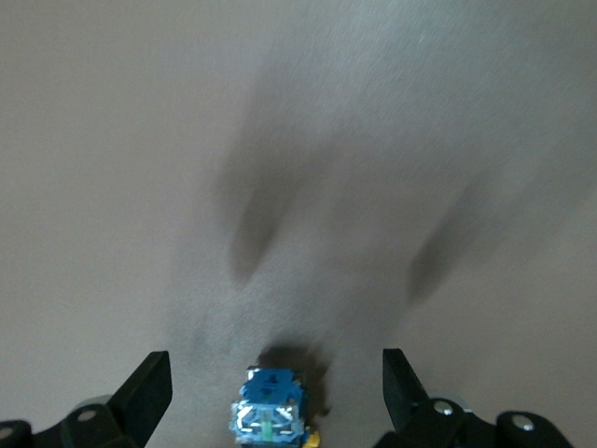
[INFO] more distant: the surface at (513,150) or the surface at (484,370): The surface at (484,370).
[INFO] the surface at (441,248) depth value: 170 mm.
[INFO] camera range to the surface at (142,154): 179 mm.
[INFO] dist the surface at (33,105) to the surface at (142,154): 62 mm.
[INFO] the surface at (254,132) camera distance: 168 mm.
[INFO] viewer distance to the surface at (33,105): 180 mm.
